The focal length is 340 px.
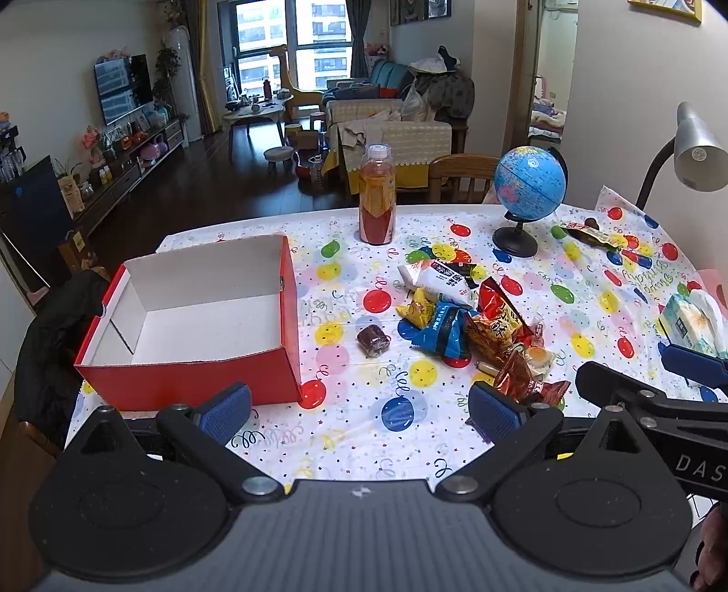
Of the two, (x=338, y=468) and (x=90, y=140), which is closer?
(x=338, y=468)

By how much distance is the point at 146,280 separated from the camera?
1.573ft

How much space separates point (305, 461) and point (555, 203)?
569 mm

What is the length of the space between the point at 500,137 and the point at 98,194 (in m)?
3.136

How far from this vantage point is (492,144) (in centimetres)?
207.2

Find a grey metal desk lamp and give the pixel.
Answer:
(696,150)

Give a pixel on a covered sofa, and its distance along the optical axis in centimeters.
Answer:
[387, 127], 186.6 centimeters

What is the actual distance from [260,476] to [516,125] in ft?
9.044

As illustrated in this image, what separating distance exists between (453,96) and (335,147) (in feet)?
2.760

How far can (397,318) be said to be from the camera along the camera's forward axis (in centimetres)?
50.2

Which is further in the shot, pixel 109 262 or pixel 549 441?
pixel 109 262

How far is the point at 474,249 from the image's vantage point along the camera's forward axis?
62.8 centimetres

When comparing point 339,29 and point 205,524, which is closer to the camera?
point 205,524

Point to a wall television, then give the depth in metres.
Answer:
(122, 86), 2.462 metres

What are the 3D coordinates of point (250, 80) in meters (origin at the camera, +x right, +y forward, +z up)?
(-1.603, 4.011, 3.247)

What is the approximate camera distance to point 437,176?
980mm

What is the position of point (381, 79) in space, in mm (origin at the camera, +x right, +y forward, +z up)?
(235, 3222, 2517)

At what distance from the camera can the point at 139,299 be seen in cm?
49.6

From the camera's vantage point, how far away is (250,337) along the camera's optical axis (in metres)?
0.479

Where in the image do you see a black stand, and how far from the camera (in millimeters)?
(516, 242), 628 millimeters

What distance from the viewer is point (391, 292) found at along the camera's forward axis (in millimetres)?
541

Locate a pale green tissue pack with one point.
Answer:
(691, 323)
